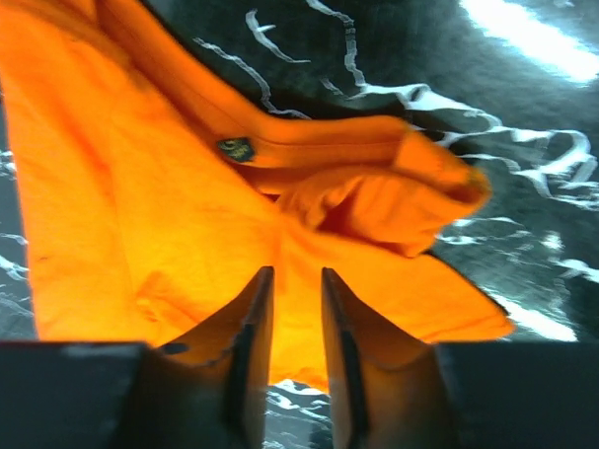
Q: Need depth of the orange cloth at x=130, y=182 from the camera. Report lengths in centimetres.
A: 19.4 centimetres
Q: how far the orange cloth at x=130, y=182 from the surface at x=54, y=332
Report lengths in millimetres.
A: 224 millimetres
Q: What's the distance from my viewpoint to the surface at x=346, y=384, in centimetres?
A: 7.7 centimetres
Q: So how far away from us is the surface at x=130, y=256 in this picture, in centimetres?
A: 24.2 centimetres
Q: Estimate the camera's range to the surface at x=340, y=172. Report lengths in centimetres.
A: 17.1 centimetres
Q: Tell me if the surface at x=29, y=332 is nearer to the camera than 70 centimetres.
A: Yes
